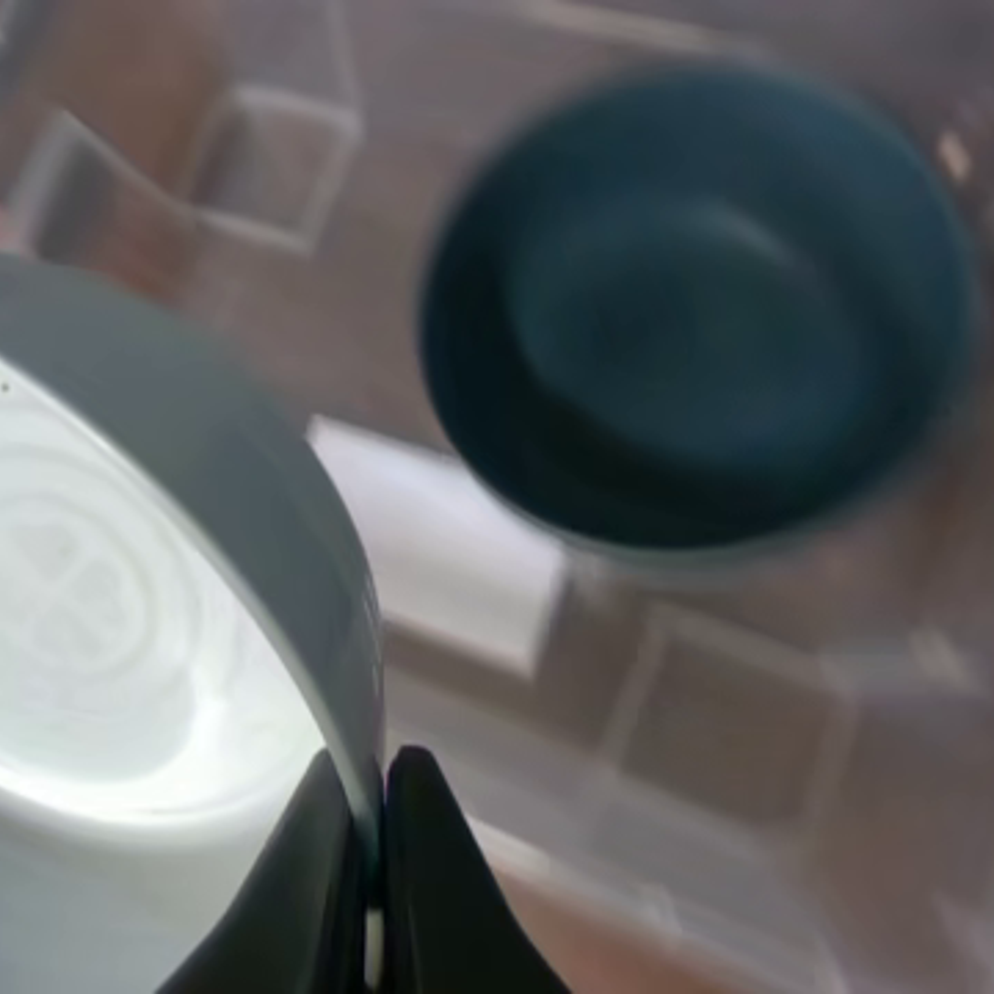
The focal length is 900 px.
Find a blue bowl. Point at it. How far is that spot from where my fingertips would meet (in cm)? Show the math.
Where the fingertips would meet: pixel (362, 822), depth ≈ 9.5 cm
Blue bowl: pixel (699, 299), depth ≈ 32.0 cm
Ahead = object depth - fingertip depth = 32.0 - 9.5 = 22.5 cm
Right of the fingertips ≈ 12.0 cm
Down from the fingertips ≈ -10.4 cm
Distance = √(ahead² + right² + down²) = √(22.5² + 12.0² + (-10.4)²) = 27.5 cm
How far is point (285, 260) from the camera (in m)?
0.425
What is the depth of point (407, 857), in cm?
7.1
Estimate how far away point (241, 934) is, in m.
0.061
